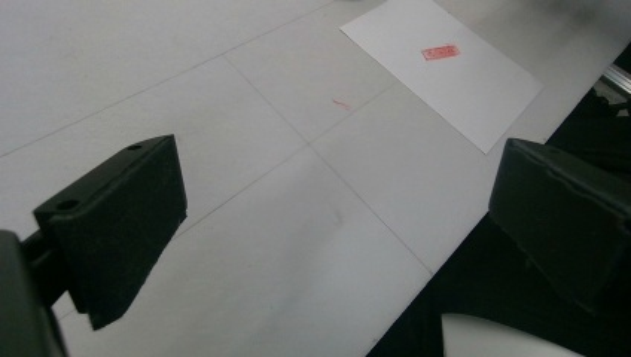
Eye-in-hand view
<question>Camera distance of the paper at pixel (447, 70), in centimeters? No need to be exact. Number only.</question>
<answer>26</answer>
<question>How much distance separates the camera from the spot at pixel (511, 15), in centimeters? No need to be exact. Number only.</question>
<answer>31</answer>
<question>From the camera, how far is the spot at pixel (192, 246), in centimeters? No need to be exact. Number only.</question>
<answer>17</answer>
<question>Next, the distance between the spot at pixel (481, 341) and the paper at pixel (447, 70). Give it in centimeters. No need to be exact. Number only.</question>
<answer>20</answer>
